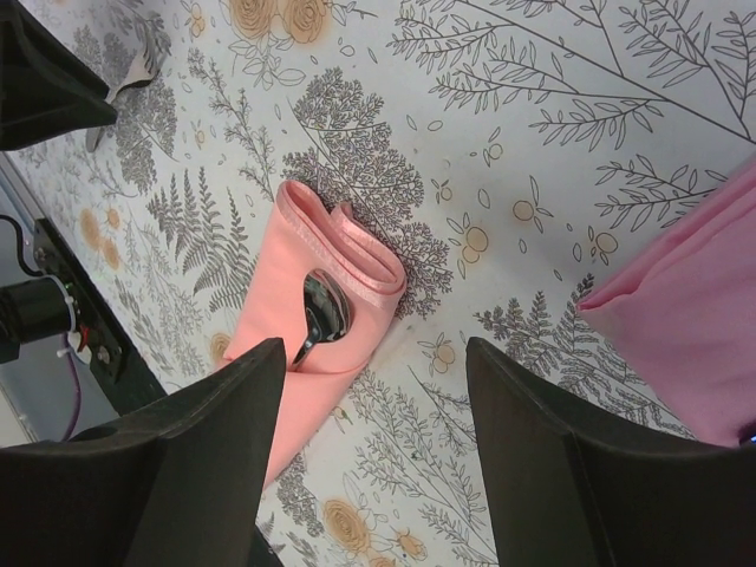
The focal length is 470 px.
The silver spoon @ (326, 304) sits 9.8 cm from the gripper's fingertips.
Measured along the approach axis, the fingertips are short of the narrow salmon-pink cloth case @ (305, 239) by 8.6 cm.
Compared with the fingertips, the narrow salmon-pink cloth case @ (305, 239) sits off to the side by 3.5 cm to the left.
